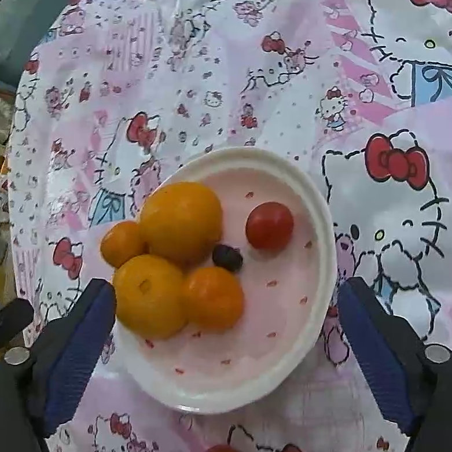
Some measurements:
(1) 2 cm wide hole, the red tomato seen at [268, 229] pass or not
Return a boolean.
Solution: False
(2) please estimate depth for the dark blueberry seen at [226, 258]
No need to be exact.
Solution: Approx. 25 cm.
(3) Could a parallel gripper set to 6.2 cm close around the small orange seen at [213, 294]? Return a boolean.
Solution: True
